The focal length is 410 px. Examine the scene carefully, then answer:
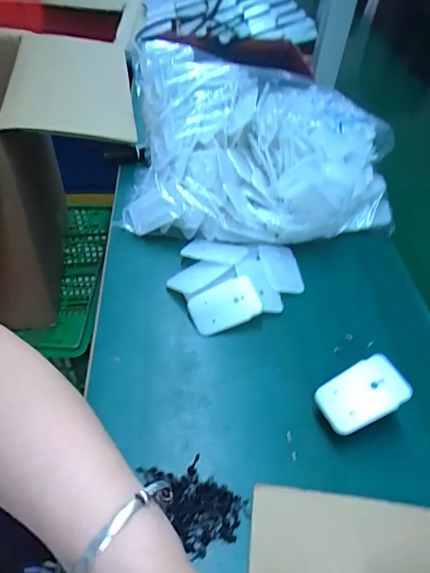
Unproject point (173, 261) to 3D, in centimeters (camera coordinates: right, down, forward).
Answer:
(-4.7, -2.8, 46.2)

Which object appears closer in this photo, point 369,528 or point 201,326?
point 369,528

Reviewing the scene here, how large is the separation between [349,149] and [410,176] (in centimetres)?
134.9

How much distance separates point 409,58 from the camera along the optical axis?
1302mm

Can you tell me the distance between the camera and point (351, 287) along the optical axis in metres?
0.458

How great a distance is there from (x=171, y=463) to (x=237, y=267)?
8.09 inches

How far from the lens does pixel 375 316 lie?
430mm

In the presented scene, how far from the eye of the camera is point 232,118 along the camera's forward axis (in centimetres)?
49.4

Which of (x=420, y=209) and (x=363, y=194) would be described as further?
(x=420, y=209)

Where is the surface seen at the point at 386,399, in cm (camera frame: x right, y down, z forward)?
(13.8, 9.1, 32.9)

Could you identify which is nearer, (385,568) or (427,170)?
(385,568)

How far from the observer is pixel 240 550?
288mm

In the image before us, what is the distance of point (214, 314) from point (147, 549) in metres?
0.236

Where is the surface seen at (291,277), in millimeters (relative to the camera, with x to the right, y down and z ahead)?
(85, -10, 452)

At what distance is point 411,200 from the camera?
174.9cm

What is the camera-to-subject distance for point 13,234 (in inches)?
23.74

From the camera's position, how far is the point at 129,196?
488 mm

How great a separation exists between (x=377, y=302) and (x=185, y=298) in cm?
20.8

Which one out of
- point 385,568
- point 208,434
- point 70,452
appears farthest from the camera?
point 208,434

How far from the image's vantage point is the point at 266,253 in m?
0.471

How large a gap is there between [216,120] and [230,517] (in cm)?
40.7

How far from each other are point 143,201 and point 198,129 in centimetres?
10.4

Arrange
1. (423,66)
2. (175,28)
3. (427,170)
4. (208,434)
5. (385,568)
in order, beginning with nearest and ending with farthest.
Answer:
1. (385,568)
2. (208,434)
3. (175,28)
4. (423,66)
5. (427,170)
